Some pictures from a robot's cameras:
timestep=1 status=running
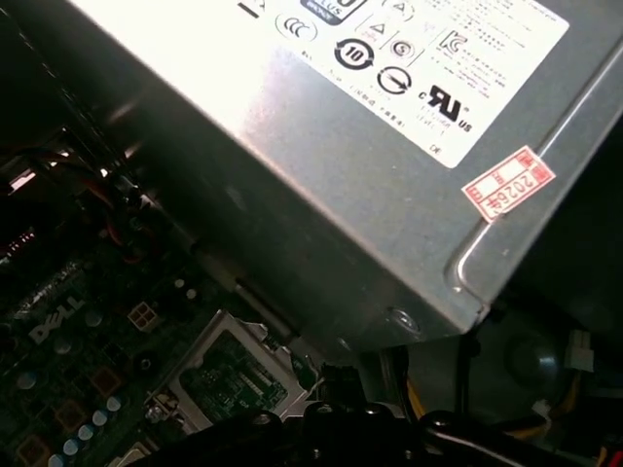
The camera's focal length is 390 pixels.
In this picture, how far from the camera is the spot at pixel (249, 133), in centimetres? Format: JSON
{"value_cm": 5.8}

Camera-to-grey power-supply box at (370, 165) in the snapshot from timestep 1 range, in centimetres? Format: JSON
{"value_cm": 5.8}

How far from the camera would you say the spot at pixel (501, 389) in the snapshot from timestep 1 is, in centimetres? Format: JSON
{"value_cm": 19.7}

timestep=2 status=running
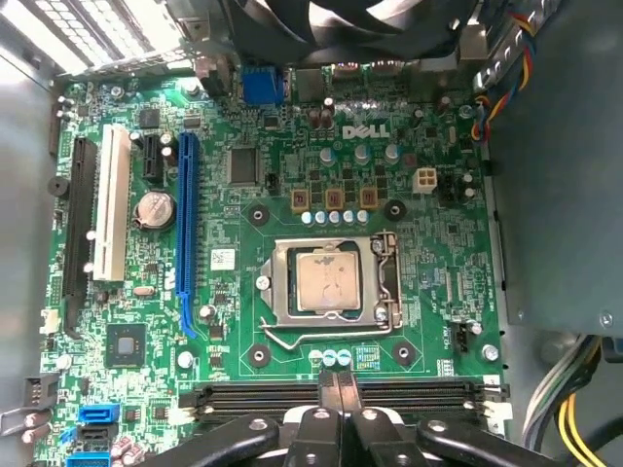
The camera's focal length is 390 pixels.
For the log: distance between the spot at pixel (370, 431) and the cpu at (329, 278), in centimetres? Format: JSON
{"value_cm": 10.3}

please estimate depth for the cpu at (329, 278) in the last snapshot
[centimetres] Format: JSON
{"value_cm": 19.9}

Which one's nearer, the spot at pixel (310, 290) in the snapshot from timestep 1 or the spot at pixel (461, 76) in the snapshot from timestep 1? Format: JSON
{"value": "spot at pixel (461, 76) in the snapshot from timestep 1"}

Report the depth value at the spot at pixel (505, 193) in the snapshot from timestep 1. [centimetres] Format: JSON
{"value_cm": 5.8}

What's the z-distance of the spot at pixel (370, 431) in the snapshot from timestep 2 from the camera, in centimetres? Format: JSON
{"value_cm": 10.0}

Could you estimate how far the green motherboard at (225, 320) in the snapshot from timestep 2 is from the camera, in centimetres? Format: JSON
{"value_cm": 20.4}

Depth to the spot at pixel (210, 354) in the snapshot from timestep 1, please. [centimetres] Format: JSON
{"value_cm": 18.1}

